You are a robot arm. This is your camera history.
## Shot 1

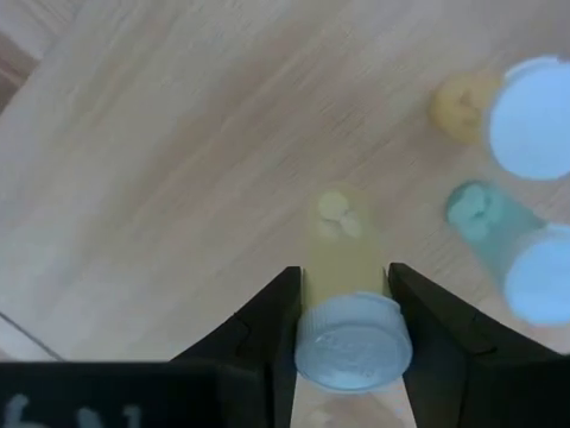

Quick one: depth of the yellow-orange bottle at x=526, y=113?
The camera is 85 mm from the yellow-orange bottle at x=526, y=113.

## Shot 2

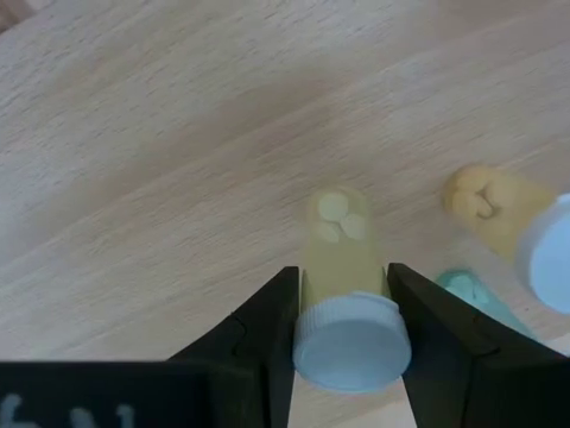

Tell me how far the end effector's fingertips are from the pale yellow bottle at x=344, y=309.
Something like 31 mm.

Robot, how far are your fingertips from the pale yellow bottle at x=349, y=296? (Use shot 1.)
Estimated at 24 mm.

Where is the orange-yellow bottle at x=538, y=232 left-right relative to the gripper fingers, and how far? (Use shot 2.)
42 mm to the right, roughly.

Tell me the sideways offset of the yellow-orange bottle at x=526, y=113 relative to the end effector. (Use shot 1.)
38 mm to the right, roughly.

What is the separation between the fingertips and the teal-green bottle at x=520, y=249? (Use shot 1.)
47 mm away.

